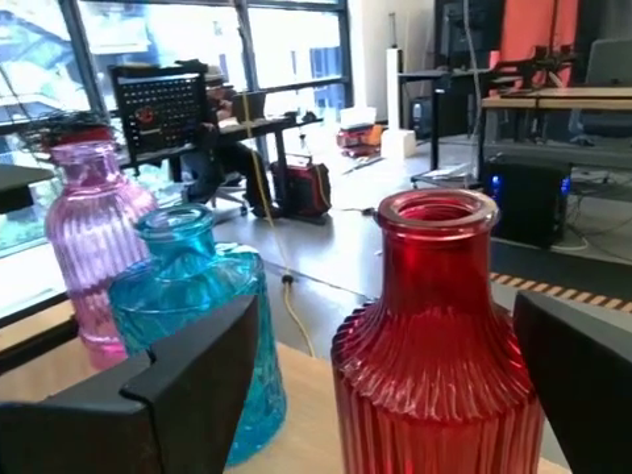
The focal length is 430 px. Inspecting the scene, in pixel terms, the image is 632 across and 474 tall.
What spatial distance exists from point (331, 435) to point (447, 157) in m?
3.882

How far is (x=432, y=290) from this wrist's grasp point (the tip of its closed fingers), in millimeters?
16

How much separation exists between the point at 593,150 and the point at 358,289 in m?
1.720

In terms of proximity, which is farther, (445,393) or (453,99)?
(453,99)

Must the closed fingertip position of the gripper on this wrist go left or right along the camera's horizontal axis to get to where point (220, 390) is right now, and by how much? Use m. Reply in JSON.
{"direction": "left", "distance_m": 0.037}

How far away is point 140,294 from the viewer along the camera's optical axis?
17.0cm

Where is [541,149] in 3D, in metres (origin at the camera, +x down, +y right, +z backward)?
(-0.553, 1.425, -2.585)

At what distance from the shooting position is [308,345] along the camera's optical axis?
6.179ft

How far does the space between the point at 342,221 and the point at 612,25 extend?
9.103 feet

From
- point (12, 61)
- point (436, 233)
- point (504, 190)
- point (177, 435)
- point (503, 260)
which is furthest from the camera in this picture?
point (12, 61)

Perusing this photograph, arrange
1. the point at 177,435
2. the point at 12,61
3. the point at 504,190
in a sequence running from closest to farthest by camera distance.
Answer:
the point at 177,435 < the point at 504,190 < the point at 12,61

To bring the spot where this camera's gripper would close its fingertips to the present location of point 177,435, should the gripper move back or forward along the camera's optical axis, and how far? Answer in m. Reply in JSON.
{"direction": "back", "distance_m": 0.041}

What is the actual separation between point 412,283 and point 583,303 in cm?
220.9

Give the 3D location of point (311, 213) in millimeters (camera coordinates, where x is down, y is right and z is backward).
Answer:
(-175, -28, -3256)

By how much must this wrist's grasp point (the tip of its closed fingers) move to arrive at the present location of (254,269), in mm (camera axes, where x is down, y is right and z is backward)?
(-5, -44, -76)

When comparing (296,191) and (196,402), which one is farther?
(296,191)

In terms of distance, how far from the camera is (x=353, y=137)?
15.996ft

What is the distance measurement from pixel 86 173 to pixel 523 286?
7.283 feet

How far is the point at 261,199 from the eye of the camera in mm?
3154

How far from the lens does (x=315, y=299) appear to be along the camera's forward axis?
88.61 inches

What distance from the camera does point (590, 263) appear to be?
2.221m

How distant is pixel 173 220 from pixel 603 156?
2.904 metres

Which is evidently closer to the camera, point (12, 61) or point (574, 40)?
point (12, 61)

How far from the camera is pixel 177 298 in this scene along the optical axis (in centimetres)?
16.7

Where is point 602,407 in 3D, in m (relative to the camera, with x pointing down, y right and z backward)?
(0.030, 0.050, -0.070)

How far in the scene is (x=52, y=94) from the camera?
3085 mm

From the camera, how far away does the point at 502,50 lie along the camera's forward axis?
2951mm
